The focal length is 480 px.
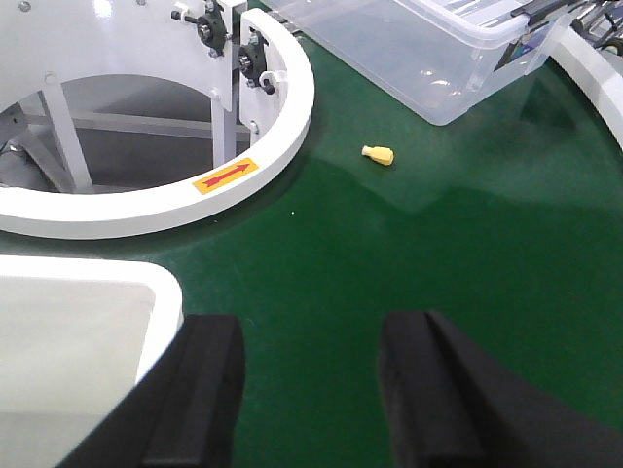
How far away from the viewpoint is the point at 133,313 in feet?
0.92

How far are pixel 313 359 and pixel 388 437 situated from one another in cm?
9.9

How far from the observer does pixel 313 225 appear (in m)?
0.60

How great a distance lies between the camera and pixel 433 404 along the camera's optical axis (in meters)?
0.09

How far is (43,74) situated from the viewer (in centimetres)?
94.0

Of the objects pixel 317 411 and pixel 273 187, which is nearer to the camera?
pixel 317 411

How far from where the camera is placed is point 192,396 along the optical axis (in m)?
0.08

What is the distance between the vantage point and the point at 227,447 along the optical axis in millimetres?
96

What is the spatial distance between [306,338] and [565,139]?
1.770 ft

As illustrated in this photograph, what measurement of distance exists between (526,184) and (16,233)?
64.7 centimetres

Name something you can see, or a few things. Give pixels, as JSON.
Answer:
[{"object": "white inner ring", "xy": [196, 195]}, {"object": "clear plastic bin", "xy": [437, 49]}]

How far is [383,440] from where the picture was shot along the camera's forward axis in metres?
0.44

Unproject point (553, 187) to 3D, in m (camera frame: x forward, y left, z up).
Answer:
(0.689, -0.341, 0.047)

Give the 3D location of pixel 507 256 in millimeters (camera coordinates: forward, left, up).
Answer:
(599, -241, -44)

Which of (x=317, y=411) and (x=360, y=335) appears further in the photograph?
(x=360, y=335)

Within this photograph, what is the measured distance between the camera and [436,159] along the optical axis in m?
0.70

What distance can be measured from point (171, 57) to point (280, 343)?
2.402ft
